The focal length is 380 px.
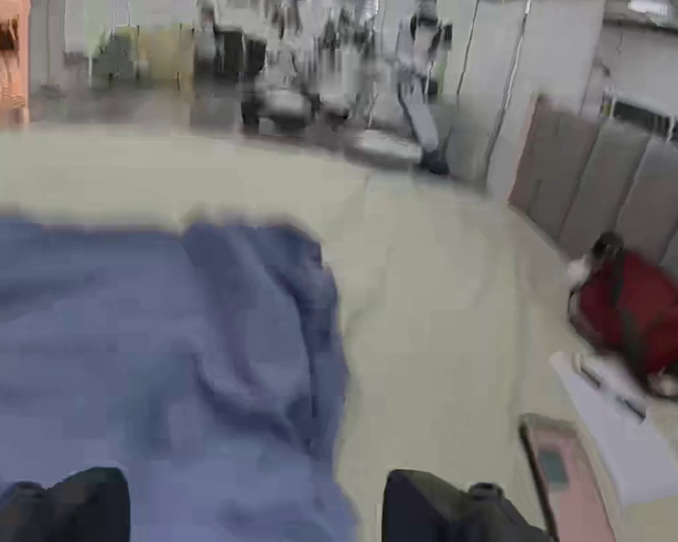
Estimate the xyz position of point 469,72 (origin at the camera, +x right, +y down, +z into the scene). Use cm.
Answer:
(144.2, -206.5, 360.7)

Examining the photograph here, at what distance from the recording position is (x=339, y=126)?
4.708m

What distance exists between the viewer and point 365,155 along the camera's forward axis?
2.497m

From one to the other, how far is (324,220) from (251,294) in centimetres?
32.1

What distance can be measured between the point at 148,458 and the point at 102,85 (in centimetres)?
728.2

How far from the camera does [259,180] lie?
2.564 ft

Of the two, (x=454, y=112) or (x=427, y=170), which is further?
(x=454, y=112)

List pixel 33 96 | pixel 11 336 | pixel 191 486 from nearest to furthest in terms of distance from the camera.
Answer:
1. pixel 191 486
2. pixel 11 336
3. pixel 33 96

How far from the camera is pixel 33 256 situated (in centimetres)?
35.9

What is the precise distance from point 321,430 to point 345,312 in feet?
0.578

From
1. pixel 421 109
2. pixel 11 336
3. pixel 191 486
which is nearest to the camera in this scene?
pixel 191 486

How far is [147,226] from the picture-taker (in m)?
0.495

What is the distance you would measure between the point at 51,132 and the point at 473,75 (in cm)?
378.5

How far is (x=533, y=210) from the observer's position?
103.2cm

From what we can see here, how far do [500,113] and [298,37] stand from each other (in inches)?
77.62

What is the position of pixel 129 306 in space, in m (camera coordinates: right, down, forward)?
(-0.207, 0.033, 0.338)

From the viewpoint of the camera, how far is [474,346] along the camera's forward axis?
439 millimetres

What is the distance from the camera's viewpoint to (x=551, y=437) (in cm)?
33.1

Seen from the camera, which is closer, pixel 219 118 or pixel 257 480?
pixel 257 480

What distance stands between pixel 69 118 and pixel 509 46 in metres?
4.708

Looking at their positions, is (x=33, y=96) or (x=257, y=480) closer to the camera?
(x=257, y=480)

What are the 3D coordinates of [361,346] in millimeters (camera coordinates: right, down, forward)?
(25, 76, 390)

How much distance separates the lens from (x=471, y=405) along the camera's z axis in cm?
35.2
